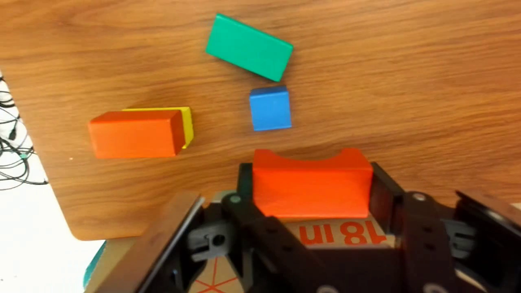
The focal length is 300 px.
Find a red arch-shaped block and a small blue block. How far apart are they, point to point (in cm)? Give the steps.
Red arch-shaped block: pixel (312, 191), depth ≈ 15.3 cm
Small blue block: pixel (270, 109), depth ≈ 23.3 cm
Difference in the image plane ≈ 5.5 cm
Depth difference = 23.3 − 15.3 = 8.0 cm
Straight-line distance = √(difference in the image plane² + depth difference²) = √(5.5² + 8.0²) = 9.7 cm
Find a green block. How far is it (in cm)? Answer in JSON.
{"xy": [249, 47], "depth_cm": 21.8}
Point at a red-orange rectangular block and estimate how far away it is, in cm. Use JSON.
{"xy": [134, 136], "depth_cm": 21.4}
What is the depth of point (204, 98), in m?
0.263
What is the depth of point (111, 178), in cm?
29.7
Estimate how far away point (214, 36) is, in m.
0.217
